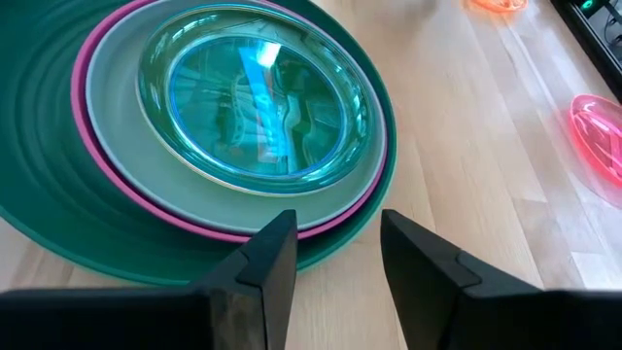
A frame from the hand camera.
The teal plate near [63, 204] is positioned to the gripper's left.
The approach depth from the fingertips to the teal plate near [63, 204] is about 4 cm.
